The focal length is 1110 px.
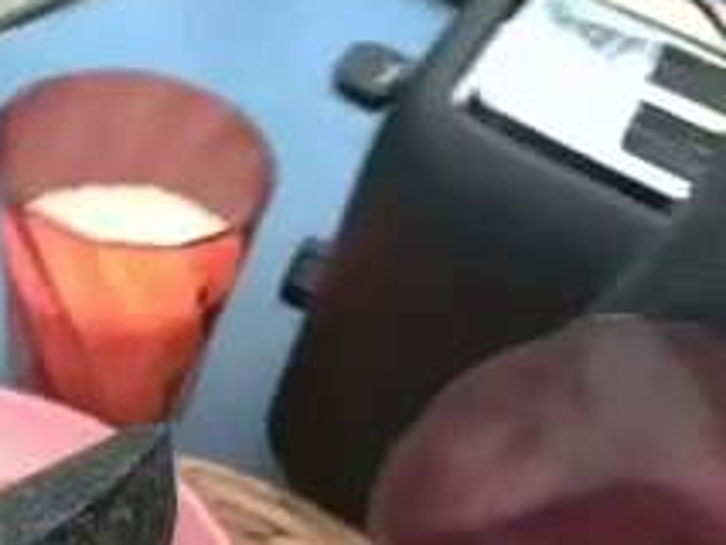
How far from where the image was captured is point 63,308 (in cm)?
34.4

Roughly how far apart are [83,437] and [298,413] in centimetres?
7.0

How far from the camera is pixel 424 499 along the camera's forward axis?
139mm

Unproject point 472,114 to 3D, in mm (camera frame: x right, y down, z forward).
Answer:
(30, -43, 298)

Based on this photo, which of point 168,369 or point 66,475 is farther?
point 168,369

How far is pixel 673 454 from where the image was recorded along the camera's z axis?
12.6 centimetres

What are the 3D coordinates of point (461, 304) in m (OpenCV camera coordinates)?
(0.029, 0.009, 0.312)

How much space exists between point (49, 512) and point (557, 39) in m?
0.278

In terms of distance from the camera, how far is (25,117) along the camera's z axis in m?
0.357

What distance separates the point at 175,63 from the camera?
1.922 ft

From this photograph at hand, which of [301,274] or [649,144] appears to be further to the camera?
[301,274]

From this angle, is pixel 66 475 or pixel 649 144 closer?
pixel 66 475

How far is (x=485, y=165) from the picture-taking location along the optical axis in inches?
11.48

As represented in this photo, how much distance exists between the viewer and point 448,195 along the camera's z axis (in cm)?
29.6

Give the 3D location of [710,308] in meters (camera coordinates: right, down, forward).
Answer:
(0.093, 0.010, 0.288)

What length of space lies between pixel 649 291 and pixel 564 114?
15.3cm

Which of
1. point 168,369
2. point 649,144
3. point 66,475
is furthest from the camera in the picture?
point 168,369

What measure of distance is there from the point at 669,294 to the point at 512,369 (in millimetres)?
31

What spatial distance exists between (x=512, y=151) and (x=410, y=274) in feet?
0.157

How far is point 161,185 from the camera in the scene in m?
0.387

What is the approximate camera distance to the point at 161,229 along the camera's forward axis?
1.236 feet

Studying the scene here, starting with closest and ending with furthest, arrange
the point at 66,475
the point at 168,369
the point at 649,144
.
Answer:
the point at 66,475, the point at 649,144, the point at 168,369
